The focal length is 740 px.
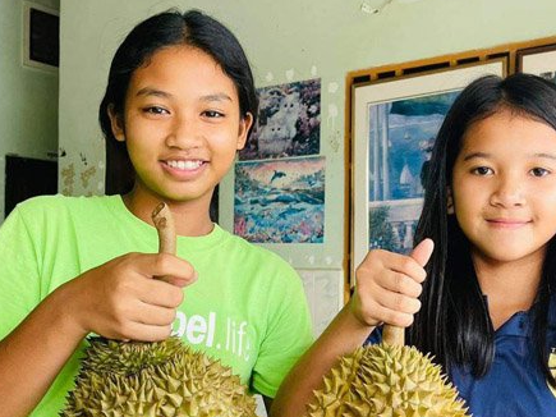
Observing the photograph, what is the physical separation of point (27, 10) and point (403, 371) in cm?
502

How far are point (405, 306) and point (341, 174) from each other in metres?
2.19

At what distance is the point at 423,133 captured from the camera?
8.84 feet

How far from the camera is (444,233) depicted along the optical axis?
98cm

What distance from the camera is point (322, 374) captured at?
0.83 m

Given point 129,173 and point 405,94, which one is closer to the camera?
point 129,173

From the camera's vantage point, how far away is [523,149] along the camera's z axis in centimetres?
89

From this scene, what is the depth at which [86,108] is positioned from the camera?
394 cm

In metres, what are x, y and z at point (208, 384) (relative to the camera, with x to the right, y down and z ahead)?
(-0.08, 0.19, 0.81)

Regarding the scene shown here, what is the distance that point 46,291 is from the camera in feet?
3.02

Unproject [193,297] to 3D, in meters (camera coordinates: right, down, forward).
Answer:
(-0.11, 0.12, 0.96)

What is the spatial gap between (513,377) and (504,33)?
187 cm

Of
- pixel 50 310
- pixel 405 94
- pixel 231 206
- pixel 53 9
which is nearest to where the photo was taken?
pixel 50 310

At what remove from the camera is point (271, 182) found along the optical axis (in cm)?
315

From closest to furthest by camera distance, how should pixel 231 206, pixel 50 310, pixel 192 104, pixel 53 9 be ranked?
1. pixel 50 310
2. pixel 192 104
3. pixel 231 206
4. pixel 53 9

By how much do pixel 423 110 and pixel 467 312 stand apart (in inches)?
72.7

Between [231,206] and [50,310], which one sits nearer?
[50,310]

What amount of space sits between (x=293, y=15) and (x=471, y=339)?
242 centimetres

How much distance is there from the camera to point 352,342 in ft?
2.68

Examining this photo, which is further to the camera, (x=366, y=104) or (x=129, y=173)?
(x=366, y=104)

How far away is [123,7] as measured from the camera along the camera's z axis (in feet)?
12.6

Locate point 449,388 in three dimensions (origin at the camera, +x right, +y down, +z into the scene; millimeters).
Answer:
(190, 199, 796)

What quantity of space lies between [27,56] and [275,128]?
2.66 metres
